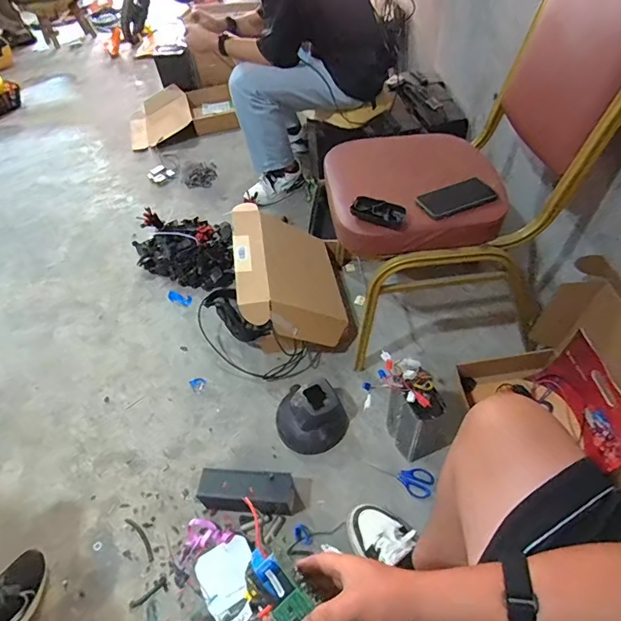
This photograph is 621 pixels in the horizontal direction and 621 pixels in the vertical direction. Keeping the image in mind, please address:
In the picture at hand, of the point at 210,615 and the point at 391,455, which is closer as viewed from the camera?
the point at 210,615

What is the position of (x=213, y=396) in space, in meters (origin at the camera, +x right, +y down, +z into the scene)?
(-0.266, 0.236, 1.183)

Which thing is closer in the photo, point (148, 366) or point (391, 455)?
point (391, 455)

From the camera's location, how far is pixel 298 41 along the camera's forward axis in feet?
4.883

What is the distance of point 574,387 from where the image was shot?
103.2cm

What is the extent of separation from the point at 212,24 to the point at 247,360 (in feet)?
3.590

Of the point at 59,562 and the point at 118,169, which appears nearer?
the point at 59,562

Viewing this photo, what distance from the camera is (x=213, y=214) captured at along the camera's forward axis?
1768 mm

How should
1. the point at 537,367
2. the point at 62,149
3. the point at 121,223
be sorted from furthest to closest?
the point at 62,149, the point at 121,223, the point at 537,367

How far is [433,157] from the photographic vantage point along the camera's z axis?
46.32 inches

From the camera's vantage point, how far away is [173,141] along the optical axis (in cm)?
217.9

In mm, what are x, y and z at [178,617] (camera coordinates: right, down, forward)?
(-263, 611, 858)

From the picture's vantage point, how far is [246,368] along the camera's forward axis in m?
1.267

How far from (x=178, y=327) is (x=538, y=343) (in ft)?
3.446

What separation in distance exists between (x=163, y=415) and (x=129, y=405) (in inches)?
4.23

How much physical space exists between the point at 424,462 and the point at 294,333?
0.442 m

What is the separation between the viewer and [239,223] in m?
1.266

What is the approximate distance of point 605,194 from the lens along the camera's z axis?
32.19 inches

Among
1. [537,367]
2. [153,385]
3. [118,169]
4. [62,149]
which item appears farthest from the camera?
[62,149]

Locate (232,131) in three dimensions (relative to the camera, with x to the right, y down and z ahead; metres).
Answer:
(-0.393, -0.901, 2.176)

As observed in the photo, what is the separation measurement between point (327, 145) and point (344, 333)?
0.847 metres

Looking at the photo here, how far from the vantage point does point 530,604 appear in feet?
1.246

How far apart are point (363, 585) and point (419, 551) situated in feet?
1.176
